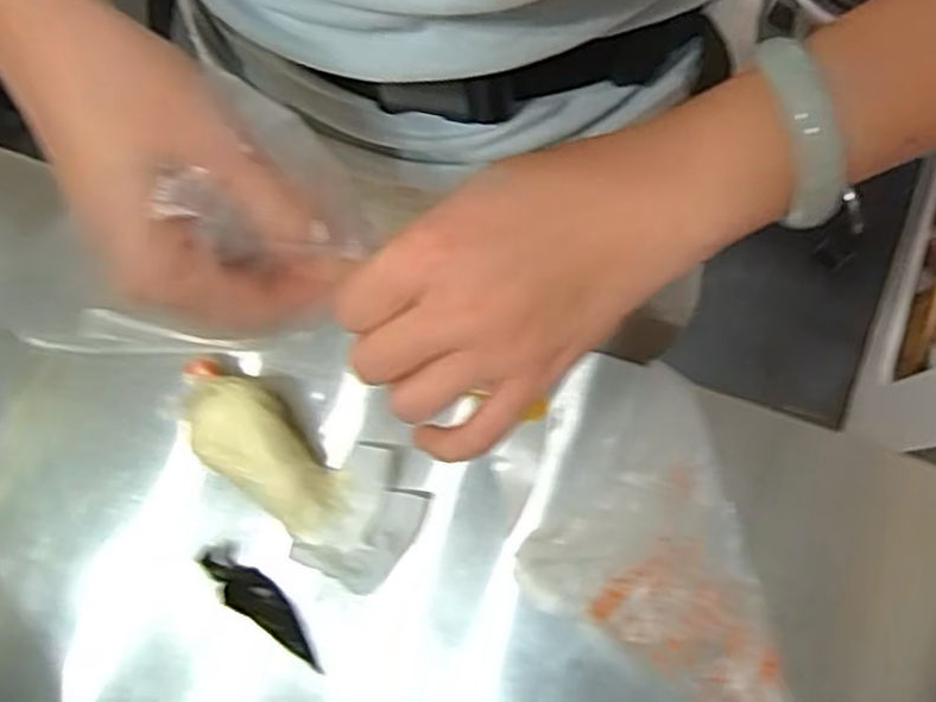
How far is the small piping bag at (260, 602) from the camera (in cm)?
46.1
